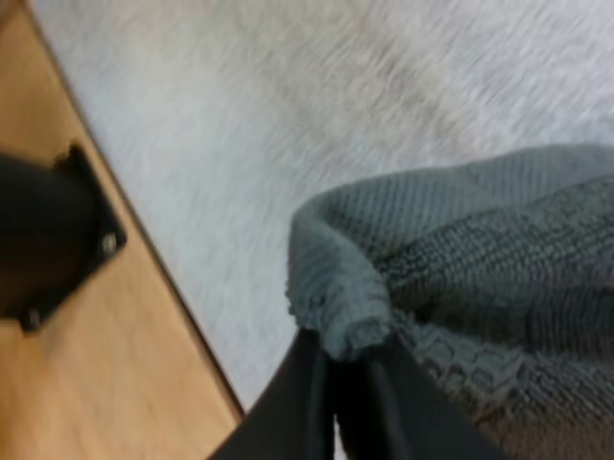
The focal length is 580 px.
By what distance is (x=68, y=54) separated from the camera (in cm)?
36.6

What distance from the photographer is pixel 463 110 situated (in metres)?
0.254

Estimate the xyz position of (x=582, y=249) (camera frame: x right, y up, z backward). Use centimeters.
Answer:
(8.8, -0.3, -19.2)

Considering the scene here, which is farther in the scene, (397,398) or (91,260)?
(91,260)

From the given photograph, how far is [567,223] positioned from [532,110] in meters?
0.067

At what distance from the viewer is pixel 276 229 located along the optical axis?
11.30 inches

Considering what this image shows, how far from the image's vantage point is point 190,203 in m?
0.311

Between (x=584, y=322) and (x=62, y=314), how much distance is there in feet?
0.891

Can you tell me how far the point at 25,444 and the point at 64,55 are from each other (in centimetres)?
23.4

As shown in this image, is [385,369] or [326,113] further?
[326,113]

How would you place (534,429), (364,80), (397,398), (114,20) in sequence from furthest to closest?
(114,20), (364,80), (534,429), (397,398)

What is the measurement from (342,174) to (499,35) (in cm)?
9.0

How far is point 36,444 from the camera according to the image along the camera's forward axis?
32.9 centimetres

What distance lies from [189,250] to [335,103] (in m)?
0.107

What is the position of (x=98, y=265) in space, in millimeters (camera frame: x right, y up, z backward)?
(-121, -15, -329)

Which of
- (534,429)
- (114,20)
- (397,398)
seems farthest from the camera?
(114,20)

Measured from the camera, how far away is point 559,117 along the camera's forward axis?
23.6 centimetres

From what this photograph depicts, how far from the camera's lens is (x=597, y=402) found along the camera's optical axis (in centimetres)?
19.2

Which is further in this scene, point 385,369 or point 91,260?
point 91,260

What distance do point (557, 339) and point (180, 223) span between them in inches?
7.73

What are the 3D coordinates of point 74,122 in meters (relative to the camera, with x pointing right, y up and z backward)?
(-0.144, 0.071, -0.355)

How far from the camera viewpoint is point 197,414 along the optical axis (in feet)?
0.936

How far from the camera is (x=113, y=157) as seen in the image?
0.339 meters
